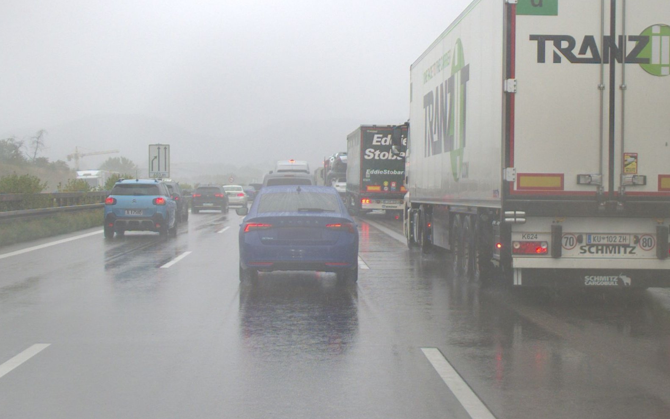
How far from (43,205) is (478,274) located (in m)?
24.0

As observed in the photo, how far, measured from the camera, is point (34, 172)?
39726 mm

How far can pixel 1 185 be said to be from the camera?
3546 cm

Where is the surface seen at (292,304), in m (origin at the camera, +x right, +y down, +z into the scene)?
(-0.59, 1.32, 20.25)

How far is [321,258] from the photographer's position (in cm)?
2023

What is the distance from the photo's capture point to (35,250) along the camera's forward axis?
3123 centimetres

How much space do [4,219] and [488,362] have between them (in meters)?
19.9

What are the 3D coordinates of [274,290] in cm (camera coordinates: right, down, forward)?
(-85, 112, 2037)

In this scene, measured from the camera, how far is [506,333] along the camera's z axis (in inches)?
669

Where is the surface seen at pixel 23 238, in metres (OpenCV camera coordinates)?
(-7.46, 0.69, 34.63)

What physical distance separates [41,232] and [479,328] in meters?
21.6

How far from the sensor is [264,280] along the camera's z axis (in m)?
20.4

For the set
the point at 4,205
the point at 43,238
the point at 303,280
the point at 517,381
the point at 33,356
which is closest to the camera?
the point at 33,356

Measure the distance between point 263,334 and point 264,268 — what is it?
3.03ft

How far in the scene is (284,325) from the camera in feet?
66.6

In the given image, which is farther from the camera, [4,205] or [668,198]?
[4,205]

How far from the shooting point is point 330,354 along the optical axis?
20.3 meters

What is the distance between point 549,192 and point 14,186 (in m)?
22.7

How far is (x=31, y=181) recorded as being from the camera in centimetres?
3892

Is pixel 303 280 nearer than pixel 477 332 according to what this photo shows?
No

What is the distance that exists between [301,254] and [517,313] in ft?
13.7

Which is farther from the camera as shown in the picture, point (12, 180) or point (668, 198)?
point (12, 180)

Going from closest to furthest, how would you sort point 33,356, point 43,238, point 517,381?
1. point 33,356
2. point 517,381
3. point 43,238
